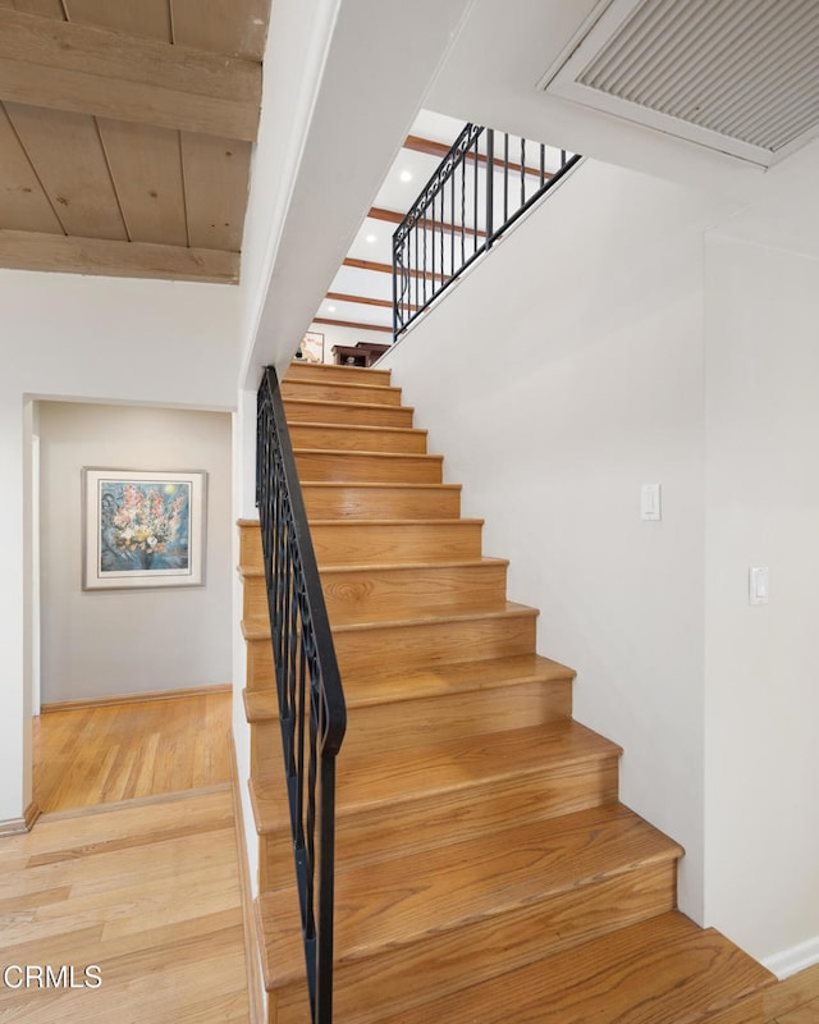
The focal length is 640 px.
From this vantage point, how far off is the stair riser at (457,813)? In metres, please. A rough figure will do.
=> 1.8 meters
please estimate depth for the wooden stair tread at (469,885)
In metres, please. A rough figure will do.
=> 1.6 meters
which is deeper the spot at (714,796) or the spot at (540,702)
=> the spot at (540,702)
i need the depth for the spot at (169,103)
In metres, please. A rough figure will do.
=> 1.7 meters
Give me the range from the camera to the spot at (666,814). In metres, please. A rough figure will do.
=> 1.8 meters
I'd like to know the distance between the stair riser at (457,813) and the wooden stair tread at (469,885). In metres, please. A rough figure will do.
=> 0.2 meters
Can you estimate how far the spot at (714,796) is from the spot at (540,702)? In metres, please. A rough figure will do.
=> 0.6 meters
